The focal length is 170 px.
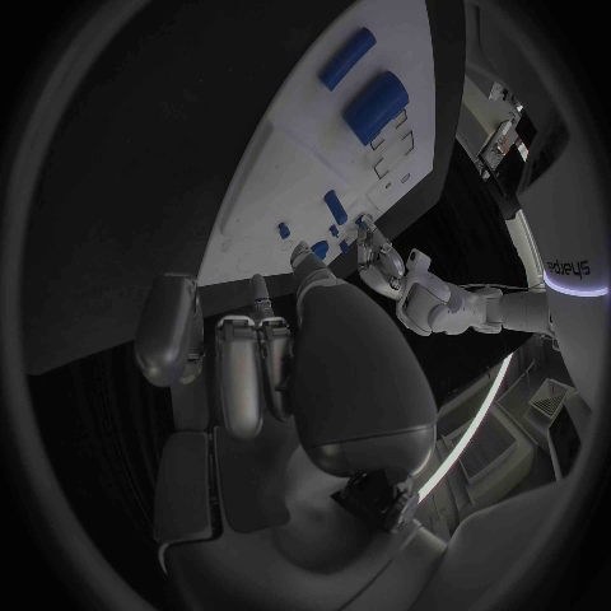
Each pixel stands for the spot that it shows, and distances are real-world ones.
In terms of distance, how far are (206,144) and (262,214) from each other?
87 mm

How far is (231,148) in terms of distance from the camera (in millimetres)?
116

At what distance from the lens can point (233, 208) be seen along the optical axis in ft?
0.489

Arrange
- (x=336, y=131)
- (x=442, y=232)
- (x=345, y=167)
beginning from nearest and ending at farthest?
(x=336, y=131) → (x=345, y=167) → (x=442, y=232)

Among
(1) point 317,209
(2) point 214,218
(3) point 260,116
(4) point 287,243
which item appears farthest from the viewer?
(4) point 287,243

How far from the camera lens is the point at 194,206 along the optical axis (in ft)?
0.461

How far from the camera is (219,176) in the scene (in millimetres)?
132

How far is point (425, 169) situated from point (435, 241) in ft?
4.144

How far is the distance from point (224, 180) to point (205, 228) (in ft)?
0.183

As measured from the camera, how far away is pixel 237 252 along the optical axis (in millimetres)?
233

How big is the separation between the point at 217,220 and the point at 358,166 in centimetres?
19.4

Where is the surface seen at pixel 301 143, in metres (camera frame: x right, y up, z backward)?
(0.000, 0.117, -0.129)

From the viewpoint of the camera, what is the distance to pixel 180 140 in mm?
85

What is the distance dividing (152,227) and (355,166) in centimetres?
25.2

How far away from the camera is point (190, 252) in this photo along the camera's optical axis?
18.5cm

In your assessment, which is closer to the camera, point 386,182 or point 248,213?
point 248,213

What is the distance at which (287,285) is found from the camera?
48.6cm

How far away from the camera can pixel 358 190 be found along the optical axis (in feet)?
0.826

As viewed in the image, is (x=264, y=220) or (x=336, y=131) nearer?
(x=336, y=131)

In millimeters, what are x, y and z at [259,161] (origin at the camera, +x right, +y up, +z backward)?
(-35, 96, -121)

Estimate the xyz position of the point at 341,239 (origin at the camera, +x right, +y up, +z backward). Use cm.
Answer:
(10.1, 12.9, -40.5)

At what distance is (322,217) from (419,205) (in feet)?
1.586

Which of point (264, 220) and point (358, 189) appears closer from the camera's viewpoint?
point (264, 220)
